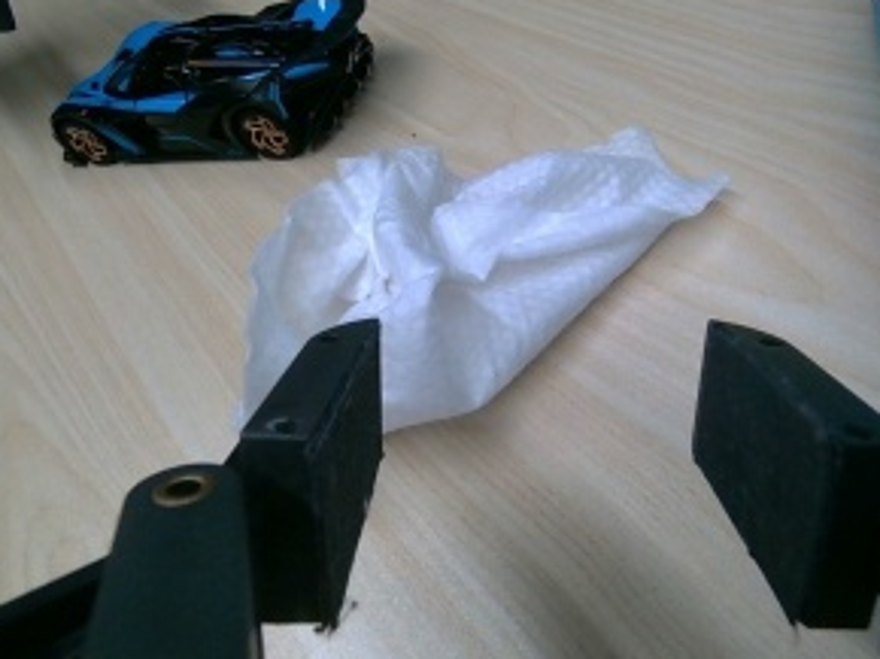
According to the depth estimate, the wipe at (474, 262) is 16.3 centimeters from the camera.
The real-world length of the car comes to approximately 13.1 centimeters.
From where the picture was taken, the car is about 23.4 centimeters away.
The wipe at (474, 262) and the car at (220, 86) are 13.5 centimeters apart.
